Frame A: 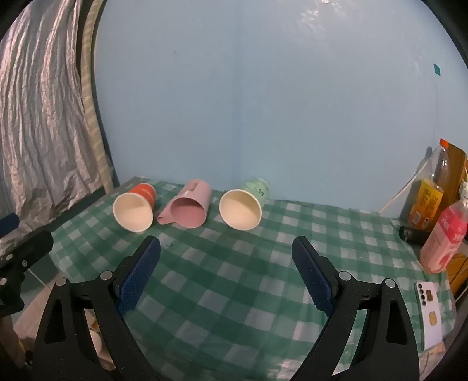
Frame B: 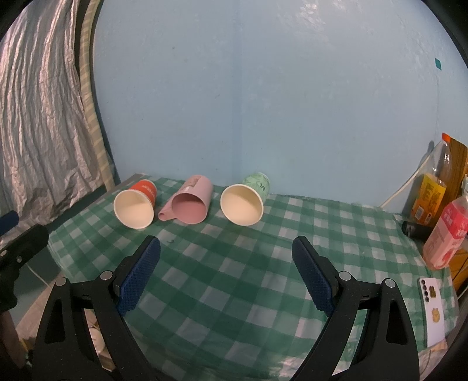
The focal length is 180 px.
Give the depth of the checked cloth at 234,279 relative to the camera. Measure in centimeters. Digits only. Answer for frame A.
26.2

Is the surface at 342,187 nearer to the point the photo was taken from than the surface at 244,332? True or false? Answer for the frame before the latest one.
false

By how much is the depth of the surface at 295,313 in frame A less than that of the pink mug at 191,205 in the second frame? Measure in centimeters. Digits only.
18.8

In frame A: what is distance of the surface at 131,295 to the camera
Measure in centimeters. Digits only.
6.4

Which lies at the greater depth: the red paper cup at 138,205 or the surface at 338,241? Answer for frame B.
red paper cup at 138,205

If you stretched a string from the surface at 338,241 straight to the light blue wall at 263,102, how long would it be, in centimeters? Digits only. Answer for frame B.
34.0

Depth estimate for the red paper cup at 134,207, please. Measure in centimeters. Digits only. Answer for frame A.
36.7

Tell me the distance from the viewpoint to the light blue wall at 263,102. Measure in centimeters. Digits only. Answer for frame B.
37.0

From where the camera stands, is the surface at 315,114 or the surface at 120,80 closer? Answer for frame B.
surface at 315,114

